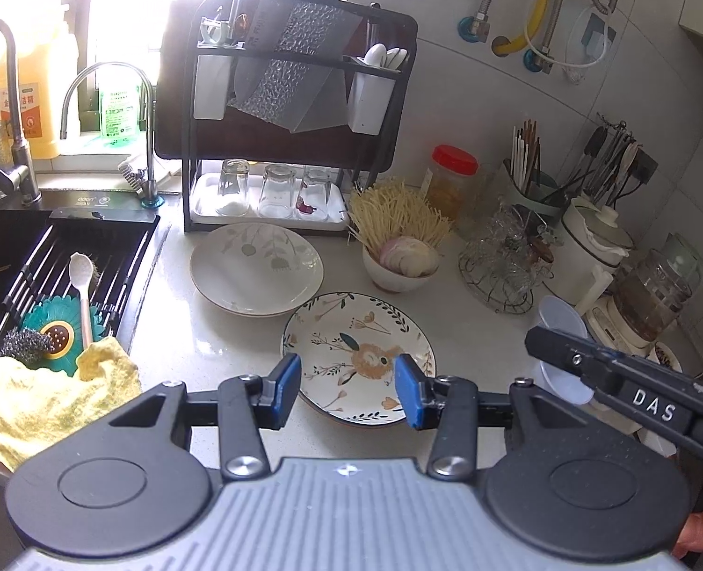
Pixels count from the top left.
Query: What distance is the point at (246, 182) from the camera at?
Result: Approximately 56.4 cm.
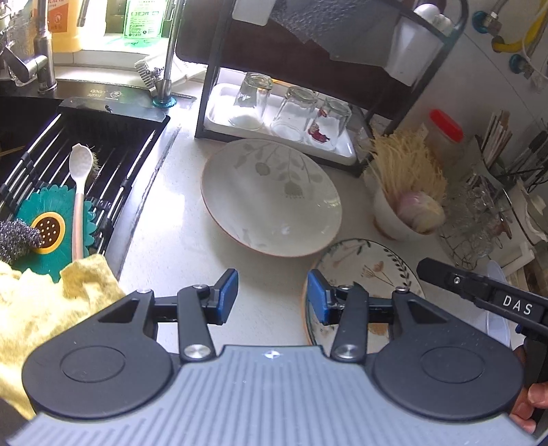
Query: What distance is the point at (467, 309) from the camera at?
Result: Approximately 36.1 cm.
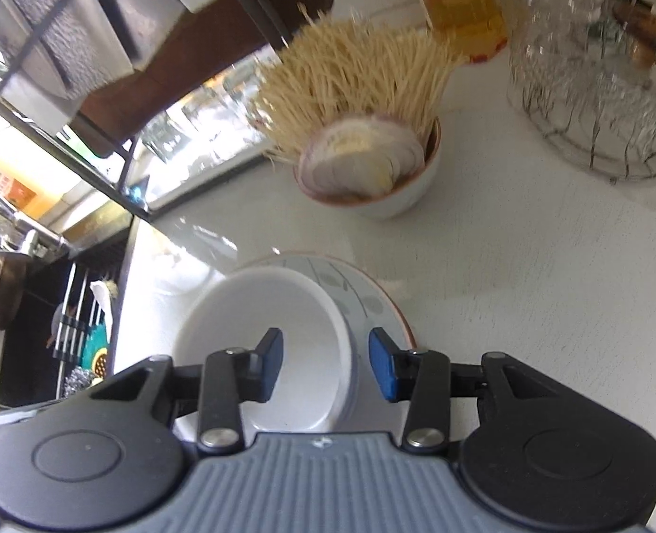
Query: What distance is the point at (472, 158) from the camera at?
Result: Approximately 27.7 cm.
